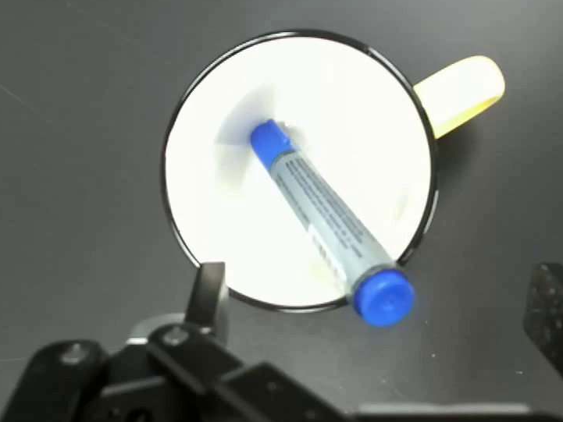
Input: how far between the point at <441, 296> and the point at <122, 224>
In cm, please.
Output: 16.4 centimetres
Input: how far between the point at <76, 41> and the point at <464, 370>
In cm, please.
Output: 25.5 centimetres
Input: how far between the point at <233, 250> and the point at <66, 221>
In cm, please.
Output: 14.7 centimetres
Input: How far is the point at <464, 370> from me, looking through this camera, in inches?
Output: 10.3 inches
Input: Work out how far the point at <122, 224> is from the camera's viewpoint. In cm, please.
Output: 29.9 centimetres
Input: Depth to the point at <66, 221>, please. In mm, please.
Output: 307 millimetres
